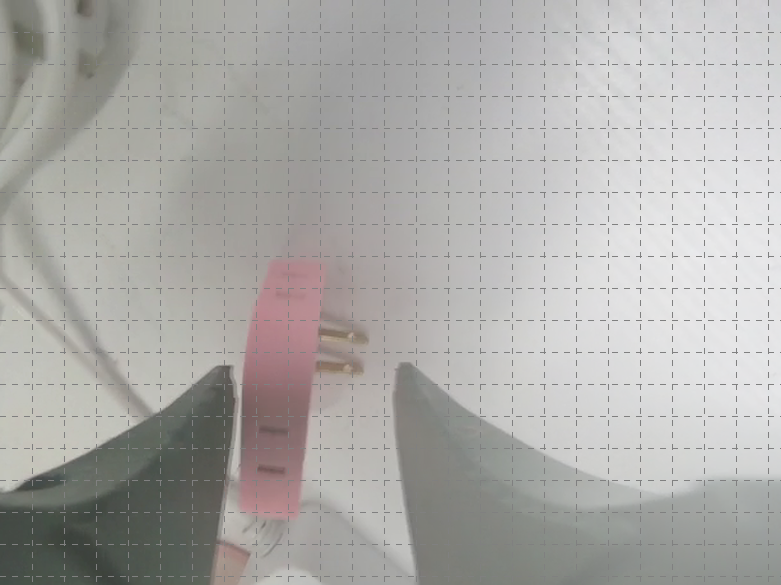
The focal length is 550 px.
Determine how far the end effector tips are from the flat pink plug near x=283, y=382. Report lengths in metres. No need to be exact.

0.02

